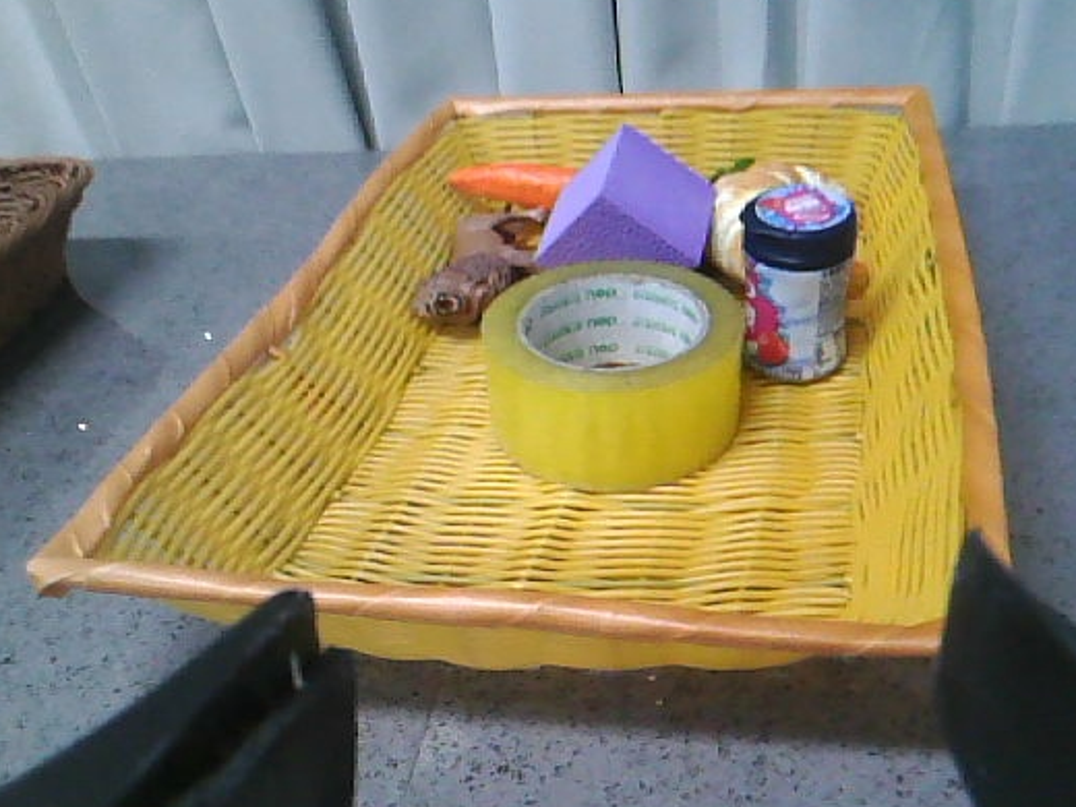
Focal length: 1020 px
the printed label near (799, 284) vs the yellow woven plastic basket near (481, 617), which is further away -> the printed label
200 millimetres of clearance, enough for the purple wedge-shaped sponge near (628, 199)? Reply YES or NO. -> YES
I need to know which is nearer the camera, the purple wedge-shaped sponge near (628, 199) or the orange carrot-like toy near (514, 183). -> the purple wedge-shaped sponge
